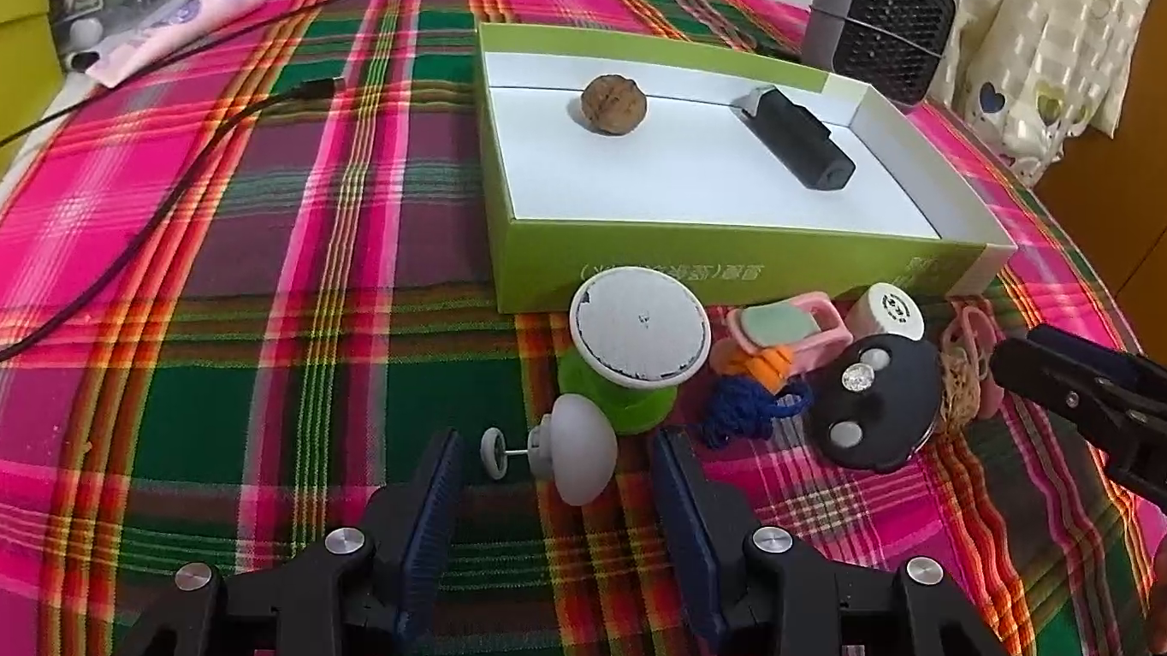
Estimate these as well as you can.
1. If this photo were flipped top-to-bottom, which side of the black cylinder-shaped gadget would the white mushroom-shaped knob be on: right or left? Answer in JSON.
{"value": "left"}
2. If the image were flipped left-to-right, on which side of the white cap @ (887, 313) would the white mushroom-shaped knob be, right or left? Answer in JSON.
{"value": "right"}
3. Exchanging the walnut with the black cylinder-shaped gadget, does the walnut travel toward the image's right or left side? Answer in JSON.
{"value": "right"}
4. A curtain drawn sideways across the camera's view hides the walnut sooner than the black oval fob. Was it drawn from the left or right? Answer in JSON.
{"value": "left"}
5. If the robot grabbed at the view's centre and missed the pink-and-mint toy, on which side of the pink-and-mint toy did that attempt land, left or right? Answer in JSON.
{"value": "left"}
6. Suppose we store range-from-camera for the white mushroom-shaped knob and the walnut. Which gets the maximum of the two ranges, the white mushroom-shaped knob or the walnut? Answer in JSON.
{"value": "the walnut"}
